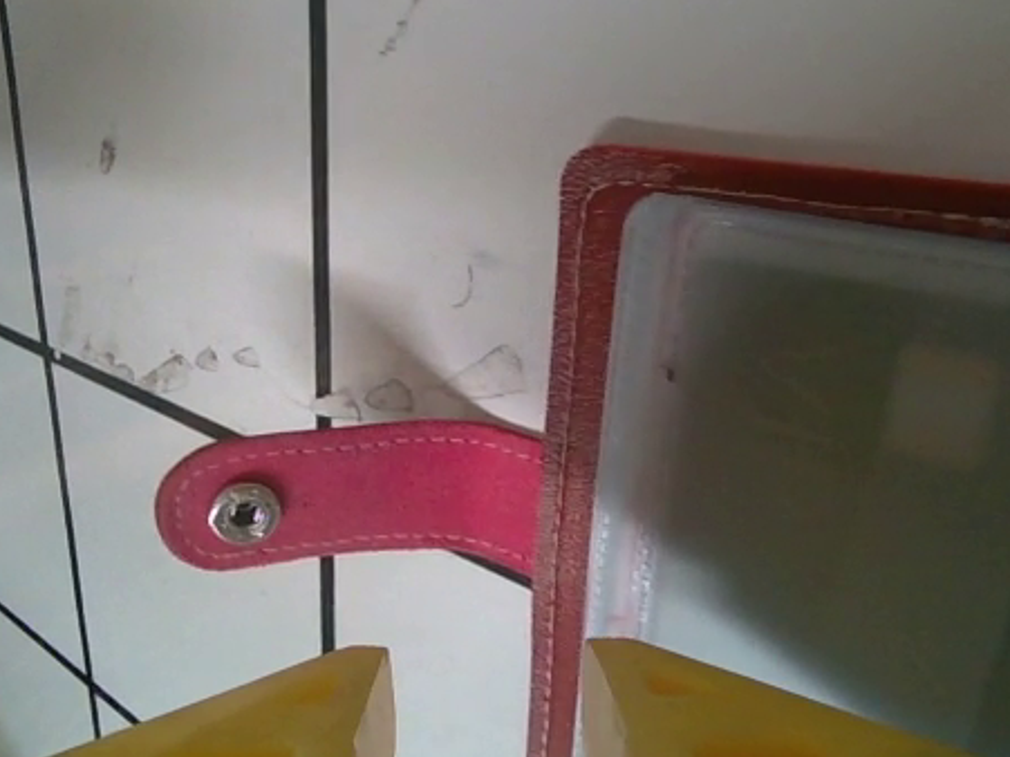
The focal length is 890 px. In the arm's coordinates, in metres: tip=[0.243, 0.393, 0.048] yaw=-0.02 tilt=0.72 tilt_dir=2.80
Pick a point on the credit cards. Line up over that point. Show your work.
Credit cards: pixel (894, 466)
Going straight down, the gripper lands at: (620, 590)
Gap right in the image: about 0.031 m
Gap up in the image: about 0.024 m
Image right, in the arm's axes = (cos(yaw), sin(yaw)) = (cos(-0.02), sin(-0.02)) = (1.000, -0.020)
Image up, in the arm's axes = (-sin(yaw), cos(yaw)) = (0.020, 1.000)
Move = gap right * image right + gap up * image up = 0.031 * (1.000, -0.020) + 0.024 * (0.020, 1.000) = (0.031, 0.023) m
New position = tip + move = (0.243, 0.393) + (0.031, 0.023) = (0.274, 0.416) m
Length of the move = sqrt(0.031^2 + 0.023^2) = 0.039 m
Lined up before the move (within 0.02 m)? 0.039 >= 0.02, so no
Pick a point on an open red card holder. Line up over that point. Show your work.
Open red card holder: pixel (572, 377)
Going straight down, the gripper lands at: (620, 590)
Gap right in the image: about -0.010 m
Gap up in the image: about 0.027 m
Image right, in the arm's axes = (cos(yaw), sin(yaw)) = (cos(-0.02), sin(-0.02)) = (1.000, -0.020)
Image up, in the arm's axes = (-sin(yaw), cos(yaw)) = (0.020, 1.000)
Move = gap right * image right + gap up * image up = -0.010 * (1.000, -0.020) + 0.027 * (0.020, 1.000) = (-0.009, 0.027) m
New position = tip + move = (0.243, 0.393) + (-0.009, 0.027) = (0.234, 0.420) m
Length of the move = sqrt((-0.009)^2 + 0.027^2) = 0.028 m
Lined up before the move (within 0.02 m)? 0.028 >= 0.02, so no
